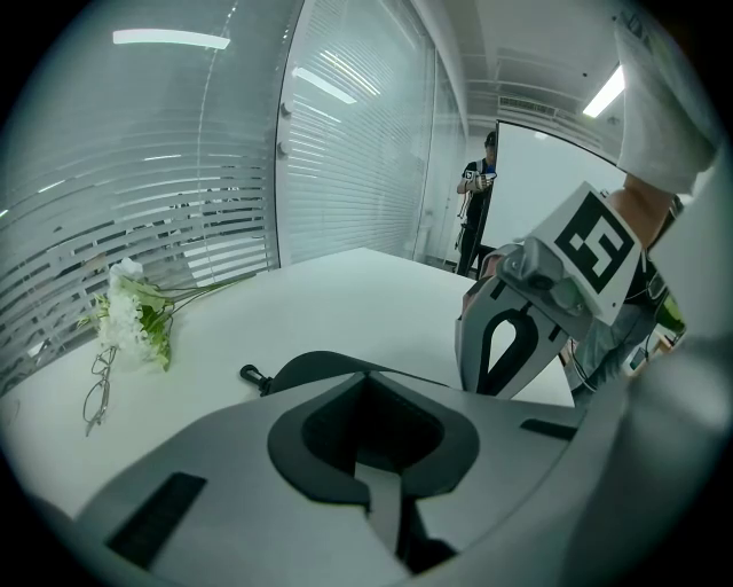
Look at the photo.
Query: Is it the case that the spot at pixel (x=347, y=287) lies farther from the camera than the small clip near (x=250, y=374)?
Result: Yes
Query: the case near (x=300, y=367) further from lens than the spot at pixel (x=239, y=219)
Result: No
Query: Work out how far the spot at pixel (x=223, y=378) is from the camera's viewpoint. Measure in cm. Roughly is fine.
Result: Roughly 14 cm
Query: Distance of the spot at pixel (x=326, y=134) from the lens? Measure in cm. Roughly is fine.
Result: Roughly 38 cm
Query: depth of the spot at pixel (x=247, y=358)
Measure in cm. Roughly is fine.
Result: Roughly 17 cm
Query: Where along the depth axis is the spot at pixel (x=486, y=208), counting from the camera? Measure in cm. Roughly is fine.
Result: Roughly 101 cm
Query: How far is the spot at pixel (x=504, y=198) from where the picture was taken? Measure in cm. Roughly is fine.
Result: Roughly 92 cm
